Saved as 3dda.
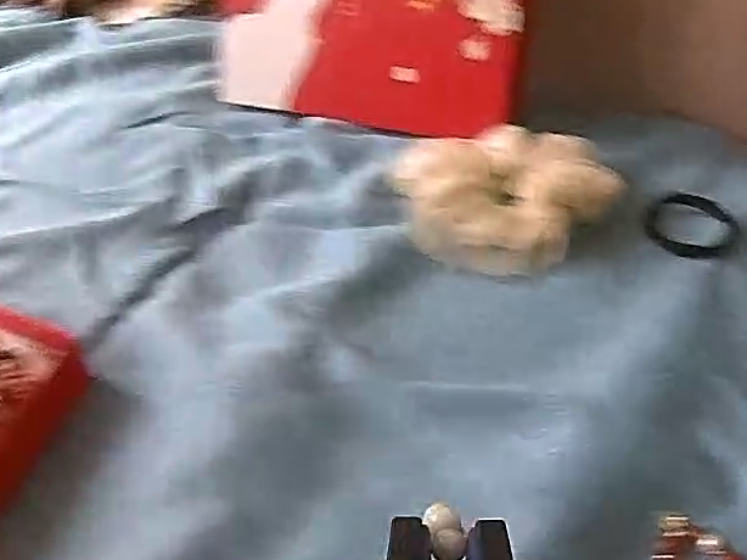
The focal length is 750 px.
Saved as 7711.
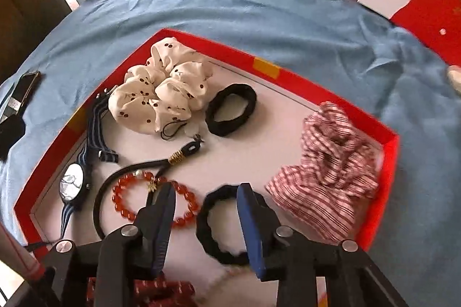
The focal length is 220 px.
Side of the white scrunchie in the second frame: left.
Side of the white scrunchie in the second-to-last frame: right.
